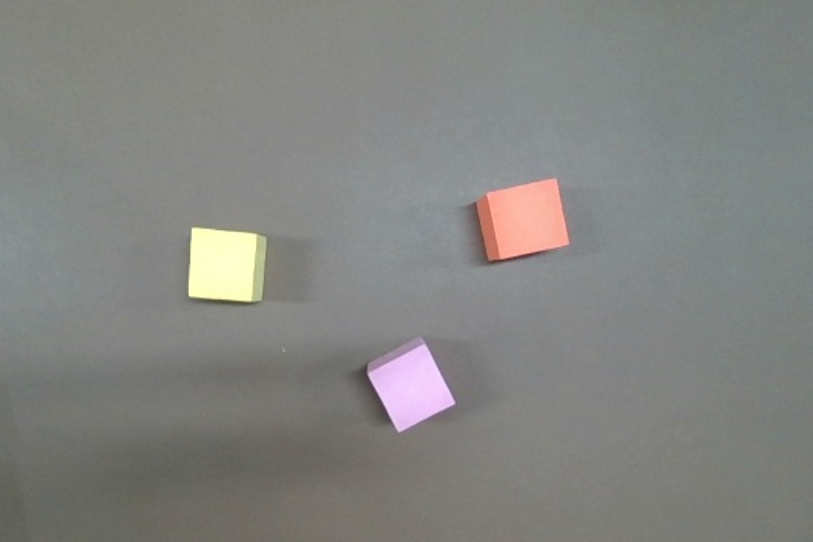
What does the orange loose cube at 523,221 measure across?
a) 3.7cm
b) 14.3cm
c) 7.3cm
Answer: c)
Please work out how wide the pink loose cube at 411,383 is.
a) 9.7cm
b) 6.1cm
c) 15.6cm
Answer: b)
please estimate depth for the orange loose cube at 523,221
a) 24.5cm
b) 51.4cm
Answer: b)
How far should the jaws open to grab the yellow loose cube at 226,263?
a) 16.2cm
b) 10.4cm
c) 25.2cm
d) 6.7cm
Answer: d)
